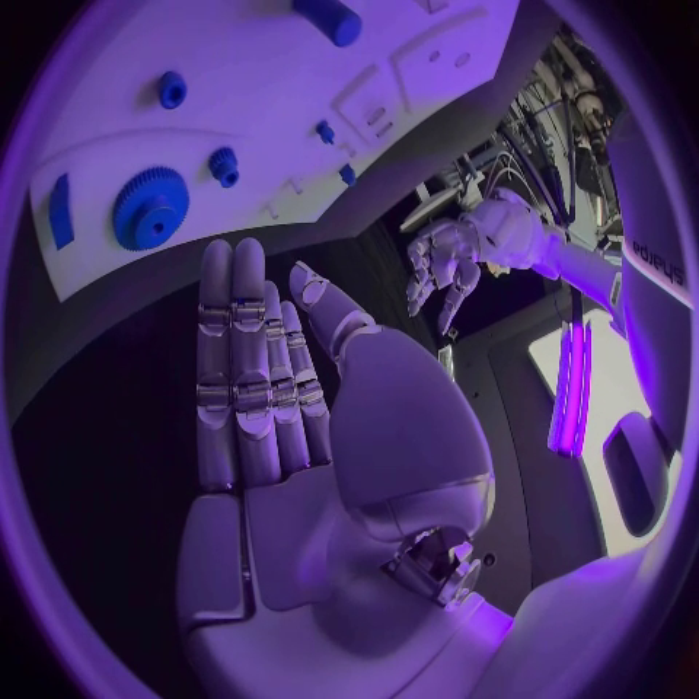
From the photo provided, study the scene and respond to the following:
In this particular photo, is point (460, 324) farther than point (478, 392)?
Yes

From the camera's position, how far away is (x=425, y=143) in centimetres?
29.3

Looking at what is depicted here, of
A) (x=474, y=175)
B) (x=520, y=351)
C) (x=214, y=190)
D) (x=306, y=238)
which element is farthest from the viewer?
(x=520, y=351)

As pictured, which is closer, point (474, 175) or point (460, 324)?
point (474, 175)

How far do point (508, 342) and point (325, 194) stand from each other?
2819 mm

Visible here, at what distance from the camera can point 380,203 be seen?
55.6 centimetres

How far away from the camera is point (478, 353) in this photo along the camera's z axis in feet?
7.59

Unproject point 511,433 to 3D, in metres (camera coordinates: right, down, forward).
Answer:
(1.478, 0.591, 1.287)

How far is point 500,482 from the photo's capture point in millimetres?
1092

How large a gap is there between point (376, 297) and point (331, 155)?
1.40m

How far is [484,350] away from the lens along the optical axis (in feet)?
7.46

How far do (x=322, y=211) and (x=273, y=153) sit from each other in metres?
0.22

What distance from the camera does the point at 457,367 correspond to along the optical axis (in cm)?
237.8

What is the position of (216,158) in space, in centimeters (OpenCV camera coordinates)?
(-9.7, -11.7, 10.3)

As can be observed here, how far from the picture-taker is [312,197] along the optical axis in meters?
0.28

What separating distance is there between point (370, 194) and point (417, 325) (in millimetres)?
2192

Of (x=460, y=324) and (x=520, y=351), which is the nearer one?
(x=520, y=351)

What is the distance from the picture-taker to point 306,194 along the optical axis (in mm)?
258

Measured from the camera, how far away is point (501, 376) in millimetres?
1785

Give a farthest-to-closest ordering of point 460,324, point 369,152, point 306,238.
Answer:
point 460,324, point 306,238, point 369,152

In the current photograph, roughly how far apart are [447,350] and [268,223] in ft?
10.11

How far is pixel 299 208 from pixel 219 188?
0.16m

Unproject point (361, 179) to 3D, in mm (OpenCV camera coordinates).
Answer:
(35, -262, 325)
